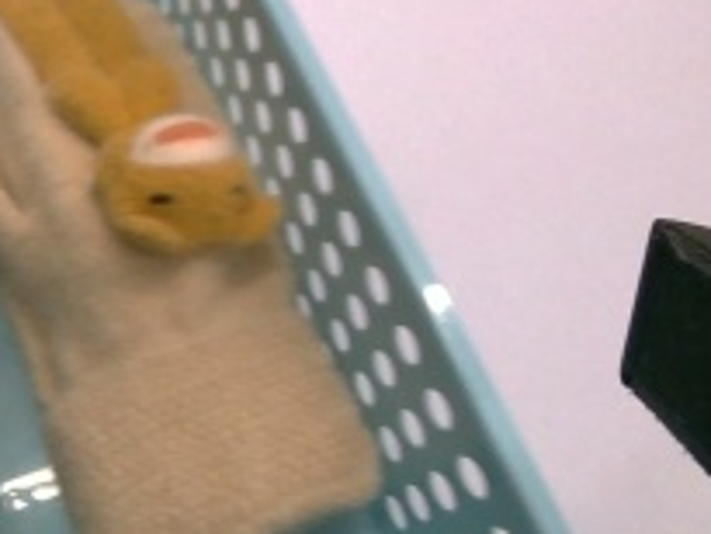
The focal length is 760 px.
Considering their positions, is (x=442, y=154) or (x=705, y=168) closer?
(x=442, y=154)

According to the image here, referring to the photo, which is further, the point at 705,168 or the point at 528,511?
the point at 705,168

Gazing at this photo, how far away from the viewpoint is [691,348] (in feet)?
0.301

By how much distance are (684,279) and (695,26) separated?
0.292 metres

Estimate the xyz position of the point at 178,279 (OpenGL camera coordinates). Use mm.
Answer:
(-44, -3, -181)

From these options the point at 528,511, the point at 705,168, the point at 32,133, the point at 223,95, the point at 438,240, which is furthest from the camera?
the point at 705,168

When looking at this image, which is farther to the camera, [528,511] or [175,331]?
[175,331]

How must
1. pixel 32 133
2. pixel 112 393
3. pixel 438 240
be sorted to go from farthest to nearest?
pixel 438 240
pixel 32 133
pixel 112 393

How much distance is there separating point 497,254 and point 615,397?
5.9 centimetres

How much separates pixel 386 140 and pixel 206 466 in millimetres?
148

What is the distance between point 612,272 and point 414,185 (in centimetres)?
7.5

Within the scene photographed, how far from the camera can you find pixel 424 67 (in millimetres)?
295

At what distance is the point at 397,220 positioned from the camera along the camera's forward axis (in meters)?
0.163

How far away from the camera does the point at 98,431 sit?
16.8 cm

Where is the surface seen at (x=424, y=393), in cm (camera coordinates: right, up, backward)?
(1.4, -2.7, -16.5)

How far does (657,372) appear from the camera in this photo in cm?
9.8

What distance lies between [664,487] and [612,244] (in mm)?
84

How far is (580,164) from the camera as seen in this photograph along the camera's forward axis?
29.2 centimetres

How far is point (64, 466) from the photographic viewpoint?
168 mm

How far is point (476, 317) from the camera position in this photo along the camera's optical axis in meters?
0.252

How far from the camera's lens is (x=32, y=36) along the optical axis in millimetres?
214

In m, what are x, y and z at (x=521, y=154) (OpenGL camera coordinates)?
(0.060, 0.042, -0.288)

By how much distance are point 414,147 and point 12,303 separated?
0.494 feet
